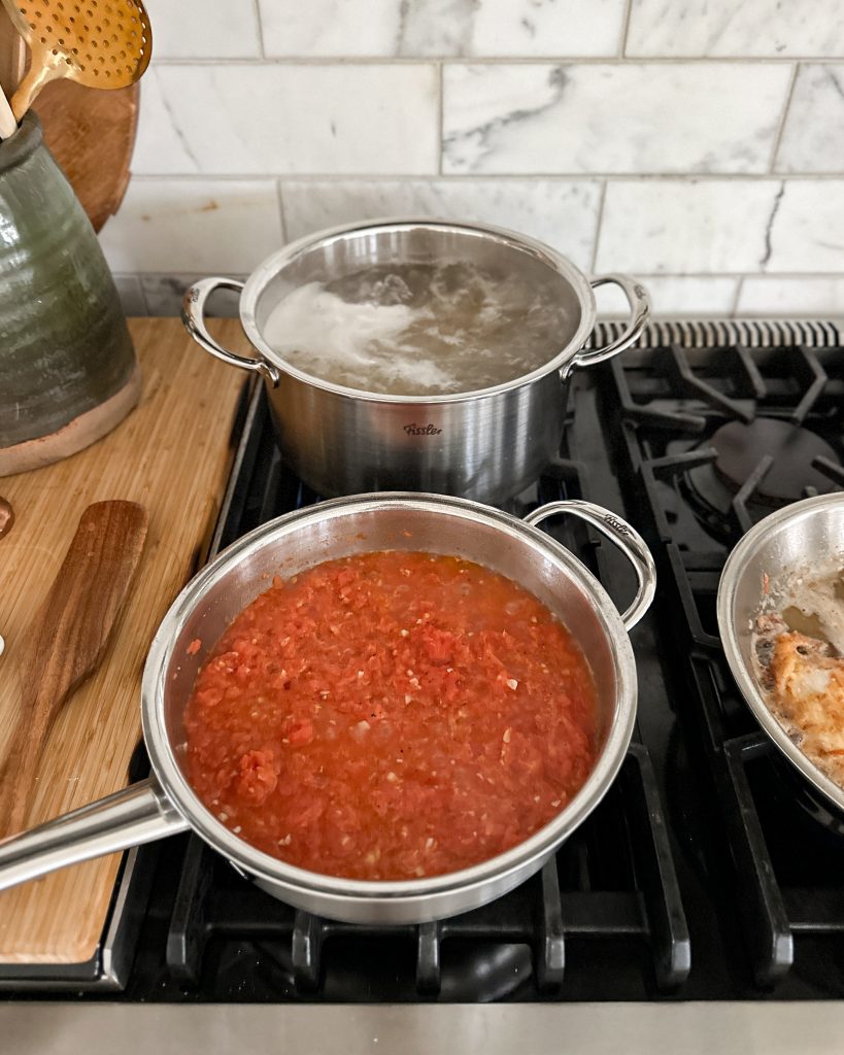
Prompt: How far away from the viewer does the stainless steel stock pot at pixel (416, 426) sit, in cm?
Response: around 85.2 centimeters

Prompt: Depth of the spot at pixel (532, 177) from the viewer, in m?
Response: around 1.046 meters

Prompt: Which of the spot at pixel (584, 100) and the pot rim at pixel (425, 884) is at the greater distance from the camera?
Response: the spot at pixel (584, 100)

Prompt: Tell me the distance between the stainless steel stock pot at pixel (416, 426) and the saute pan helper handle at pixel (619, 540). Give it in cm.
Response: around 15.9 centimeters

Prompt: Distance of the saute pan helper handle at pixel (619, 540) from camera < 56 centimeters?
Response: nope

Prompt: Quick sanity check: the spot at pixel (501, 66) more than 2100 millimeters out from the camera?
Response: nope

